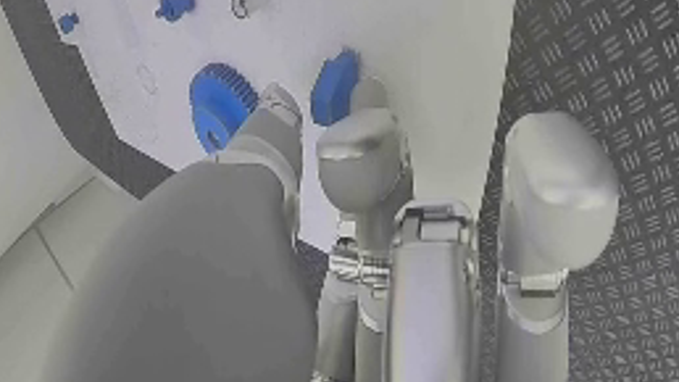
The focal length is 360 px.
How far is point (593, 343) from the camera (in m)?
0.133
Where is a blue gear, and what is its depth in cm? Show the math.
Location: (222, 98)
Endpoints: (195, 129), (238, 75)
Size in pixels = √((238 - 195)² + (129 - 75)²) = 69 px
True size ≈ 3.8 cm
Depth = focal length × true size / size in pixels = 360 × 3.8 / 69 = 19.8 cm
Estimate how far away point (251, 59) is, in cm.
17.8
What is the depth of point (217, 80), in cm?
18.7
